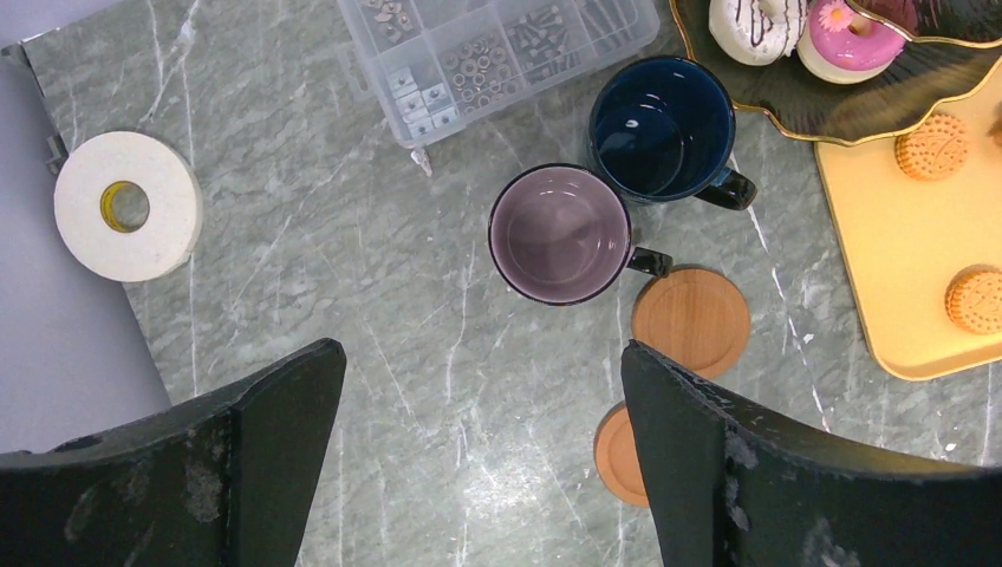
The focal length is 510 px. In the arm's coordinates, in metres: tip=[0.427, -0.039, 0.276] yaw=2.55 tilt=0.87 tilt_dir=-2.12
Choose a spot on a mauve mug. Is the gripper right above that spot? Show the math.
Mauve mug: at (558, 230)
Spot straight below the gripper: (509, 301)
Error right in the picture ≈ 0.038 m
Error up in the picture ≈ 0.056 m
Picture right, in the arm's axes = (cos(yaw), sin(yaw)) = (cos(2.55), sin(2.55)) = (-0.830, 0.558)
Picture up, in the arm's axes = (-sin(yaw), cos(yaw)) = (-0.558, -0.830)
Move = error right × picture right + error up × picture up = 0.038 × (-0.830, 0.558) + 0.056 × (-0.558, -0.830) = (-0.063, -0.025) m
New position = tip + move = (0.427, -0.039) + (-0.063, -0.025) = (0.364, -0.064) m
Distance to move = √((-0.063)² + (-0.025)²) = 0.068 m
Lined up (within 0.02 m)? 0.068 ≥ 0.02, so no
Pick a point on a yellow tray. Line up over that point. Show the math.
Yellow tray: at (919, 227)
Spot straight below the gripper: (509, 301)
Error right in the picture ≈ 0.315 m
Error up in the picture ≈ 0.061 m
Picture right, in the arm's axes = (cos(yaw), sin(yaw)) = (cos(2.55), sin(2.55)) = (-0.830, 0.558)
Picture up, in the arm's axes = (-sin(yaw), cos(yaw)) = (-0.558, -0.830)
Move = error right × picture right + error up × picture up = 0.315 × (-0.830, 0.558) + 0.061 × (-0.558, -0.830) = (-0.295, 0.125) m
New position = tip + move = (0.427, -0.039) + (-0.295, 0.125) = (0.132, 0.086) m
Distance to move = √((-0.295)² + 0.125²) = 0.320 m
Lined up already (within 0.02 m)? 0.320 ≥ 0.02, so no
